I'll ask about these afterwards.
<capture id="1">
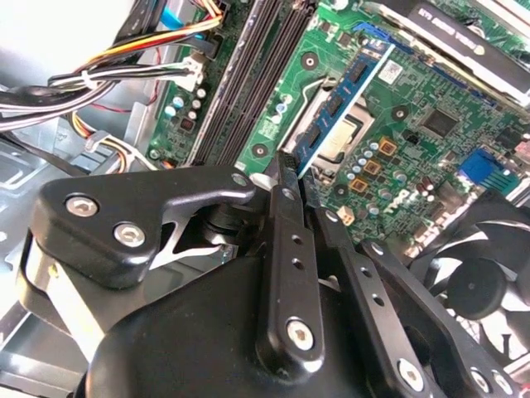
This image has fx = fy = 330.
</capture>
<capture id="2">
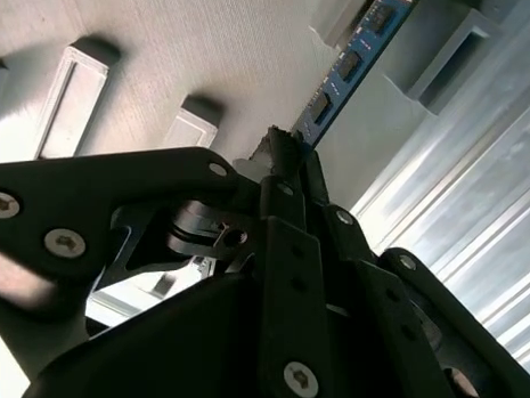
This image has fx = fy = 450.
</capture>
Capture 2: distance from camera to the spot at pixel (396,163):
0.204 m
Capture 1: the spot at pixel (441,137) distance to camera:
0.242 m
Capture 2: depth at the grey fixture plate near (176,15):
0.170 m
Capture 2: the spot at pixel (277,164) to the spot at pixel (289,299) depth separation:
0.058 m
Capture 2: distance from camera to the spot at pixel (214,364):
0.070 m
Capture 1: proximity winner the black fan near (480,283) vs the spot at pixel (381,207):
The black fan near (480,283)
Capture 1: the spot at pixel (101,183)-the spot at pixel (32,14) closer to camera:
The spot at pixel (101,183)
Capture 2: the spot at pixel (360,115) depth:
0.189 m
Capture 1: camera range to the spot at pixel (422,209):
0.278 m
